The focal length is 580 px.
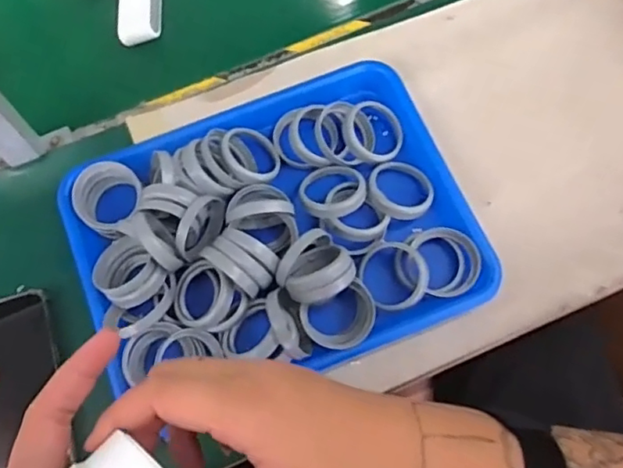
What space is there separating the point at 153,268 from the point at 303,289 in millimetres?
127

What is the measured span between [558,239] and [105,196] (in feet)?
1.339

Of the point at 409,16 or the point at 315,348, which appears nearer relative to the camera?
the point at 315,348

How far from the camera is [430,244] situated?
1.734 feet

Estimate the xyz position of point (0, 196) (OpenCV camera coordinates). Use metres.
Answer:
(-0.299, -0.036, 0.535)

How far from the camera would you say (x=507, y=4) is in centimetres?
61.9

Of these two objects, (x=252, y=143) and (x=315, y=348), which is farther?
(x=252, y=143)

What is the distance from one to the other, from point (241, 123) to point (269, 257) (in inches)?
5.57

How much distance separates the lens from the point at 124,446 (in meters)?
0.244

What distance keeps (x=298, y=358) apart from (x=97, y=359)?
0.685 feet

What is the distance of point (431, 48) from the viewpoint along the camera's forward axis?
59.7 centimetres

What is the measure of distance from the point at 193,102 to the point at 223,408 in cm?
39.2

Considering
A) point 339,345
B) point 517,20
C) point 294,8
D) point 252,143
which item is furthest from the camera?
point 294,8

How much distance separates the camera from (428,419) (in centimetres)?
28.0

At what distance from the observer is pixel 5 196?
21.11 inches

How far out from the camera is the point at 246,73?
592 mm

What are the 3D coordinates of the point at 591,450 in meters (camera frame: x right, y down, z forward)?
(0.133, 0.103, 0.286)

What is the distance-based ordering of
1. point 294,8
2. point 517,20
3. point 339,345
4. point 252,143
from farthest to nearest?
point 294,8
point 517,20
point 252,143
point 339,345

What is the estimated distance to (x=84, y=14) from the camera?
791mm

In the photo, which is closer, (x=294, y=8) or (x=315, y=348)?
(x=315, y=348)

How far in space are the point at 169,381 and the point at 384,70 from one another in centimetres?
39.3

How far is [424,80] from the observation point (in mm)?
586

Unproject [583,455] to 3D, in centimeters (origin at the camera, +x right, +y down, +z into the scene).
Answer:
(12.8, 10.5, 28.3)
